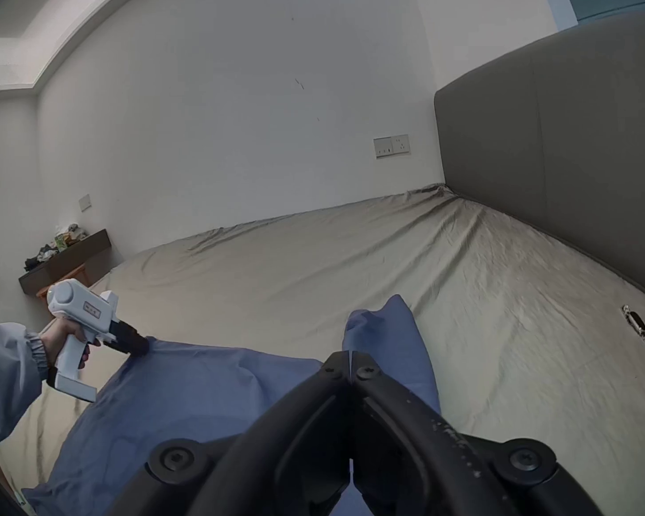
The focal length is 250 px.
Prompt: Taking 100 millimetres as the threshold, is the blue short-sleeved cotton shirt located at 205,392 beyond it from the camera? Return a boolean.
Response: true

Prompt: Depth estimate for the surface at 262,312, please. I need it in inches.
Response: roughly 19.7 inches

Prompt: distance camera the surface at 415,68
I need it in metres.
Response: roughly 0.951 metres

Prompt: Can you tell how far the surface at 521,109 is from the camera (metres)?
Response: roughly 0.417 metres

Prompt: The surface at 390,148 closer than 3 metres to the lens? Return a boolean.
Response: true

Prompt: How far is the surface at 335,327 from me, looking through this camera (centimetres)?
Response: roughly 40.9 centimetres

